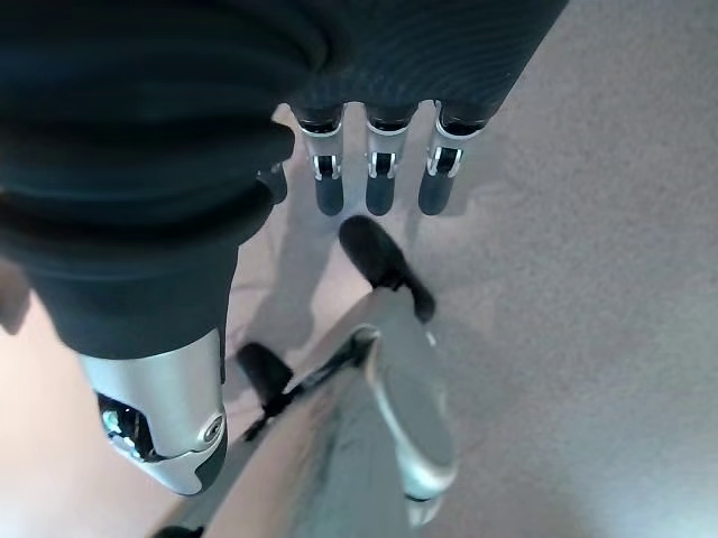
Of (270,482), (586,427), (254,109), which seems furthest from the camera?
(586,427)

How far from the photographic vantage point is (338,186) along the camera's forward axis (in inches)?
7.42

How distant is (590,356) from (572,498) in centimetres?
23.1

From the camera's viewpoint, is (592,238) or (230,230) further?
(592,238)

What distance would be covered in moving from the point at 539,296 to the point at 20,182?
0.556 metres

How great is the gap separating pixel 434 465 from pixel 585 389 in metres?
0.393

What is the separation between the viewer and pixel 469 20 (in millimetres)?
67

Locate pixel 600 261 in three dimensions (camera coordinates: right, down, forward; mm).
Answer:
(344, -32, 474)

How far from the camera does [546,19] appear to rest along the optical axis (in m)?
0.072

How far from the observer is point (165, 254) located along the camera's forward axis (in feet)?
0.213

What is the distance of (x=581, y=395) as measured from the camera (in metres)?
0.511

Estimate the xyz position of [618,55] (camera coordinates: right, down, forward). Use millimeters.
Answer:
(333, -278, 424)

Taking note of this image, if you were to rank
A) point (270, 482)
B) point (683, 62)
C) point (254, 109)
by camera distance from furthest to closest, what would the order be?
point (683, 62) > point (270, 482) > point (254, 109)

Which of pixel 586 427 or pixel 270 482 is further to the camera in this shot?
pixel 586 427

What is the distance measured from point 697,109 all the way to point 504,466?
1.793 feet

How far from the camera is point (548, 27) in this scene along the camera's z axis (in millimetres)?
75

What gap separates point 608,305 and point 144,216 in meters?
0.577

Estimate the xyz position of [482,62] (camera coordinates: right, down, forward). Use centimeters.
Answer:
(3.1, -5.0, 8.0)

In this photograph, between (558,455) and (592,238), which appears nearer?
(592,238)

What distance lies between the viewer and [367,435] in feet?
0.722

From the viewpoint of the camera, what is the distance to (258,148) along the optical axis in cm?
6.8

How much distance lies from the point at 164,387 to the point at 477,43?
106mm

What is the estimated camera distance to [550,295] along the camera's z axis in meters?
0.498
